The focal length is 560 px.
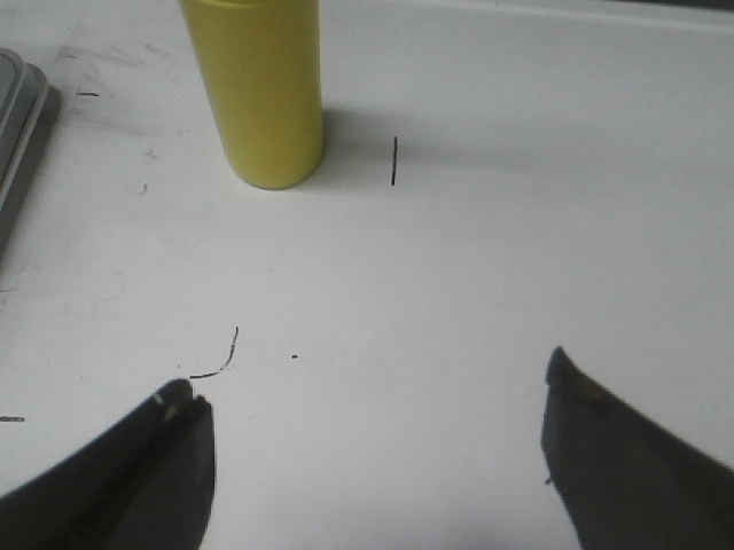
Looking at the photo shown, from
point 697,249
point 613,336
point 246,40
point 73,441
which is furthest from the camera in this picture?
point 697,249

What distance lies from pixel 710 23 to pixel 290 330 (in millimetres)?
404

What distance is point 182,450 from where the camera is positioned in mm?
100

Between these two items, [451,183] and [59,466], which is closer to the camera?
[59,466]

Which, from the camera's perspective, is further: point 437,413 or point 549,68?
point 549,68

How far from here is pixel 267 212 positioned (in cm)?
35.0

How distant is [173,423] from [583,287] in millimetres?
294

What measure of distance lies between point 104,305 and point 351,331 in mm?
139

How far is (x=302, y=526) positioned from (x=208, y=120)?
255 millimetres

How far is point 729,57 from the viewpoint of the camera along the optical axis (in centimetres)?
43.0

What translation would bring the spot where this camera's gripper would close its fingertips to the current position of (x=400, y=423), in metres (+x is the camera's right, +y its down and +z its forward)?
(0.017, 0.054, 0.183)

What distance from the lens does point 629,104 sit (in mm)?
404

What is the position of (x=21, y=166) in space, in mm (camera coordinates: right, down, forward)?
(-212, -59, 353)

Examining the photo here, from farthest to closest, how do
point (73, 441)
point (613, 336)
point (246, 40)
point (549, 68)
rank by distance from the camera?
point (549, 68), point (613, 336), point (73, 441), point (246, 40)

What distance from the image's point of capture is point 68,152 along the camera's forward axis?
1.182 feet

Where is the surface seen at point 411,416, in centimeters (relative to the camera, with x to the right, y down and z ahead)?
(2.5, 8.3, 30.2)

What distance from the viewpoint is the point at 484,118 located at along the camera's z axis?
0.39 metres

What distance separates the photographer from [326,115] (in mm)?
386

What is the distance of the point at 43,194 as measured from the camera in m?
0.35

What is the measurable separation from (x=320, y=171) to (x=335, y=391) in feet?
0.47

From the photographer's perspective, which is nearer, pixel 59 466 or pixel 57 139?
pixel 59 466

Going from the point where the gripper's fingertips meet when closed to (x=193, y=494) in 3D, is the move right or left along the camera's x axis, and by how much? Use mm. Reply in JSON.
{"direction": "left", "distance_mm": 34}

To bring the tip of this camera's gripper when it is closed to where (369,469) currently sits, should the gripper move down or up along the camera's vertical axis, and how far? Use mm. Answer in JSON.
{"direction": "down", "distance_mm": 74}

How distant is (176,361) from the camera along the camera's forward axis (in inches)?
12.12

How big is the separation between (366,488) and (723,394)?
204 millimetres

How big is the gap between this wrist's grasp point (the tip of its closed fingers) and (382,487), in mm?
188

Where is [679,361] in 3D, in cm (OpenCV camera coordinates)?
(17.9, 5.6, 32.2)
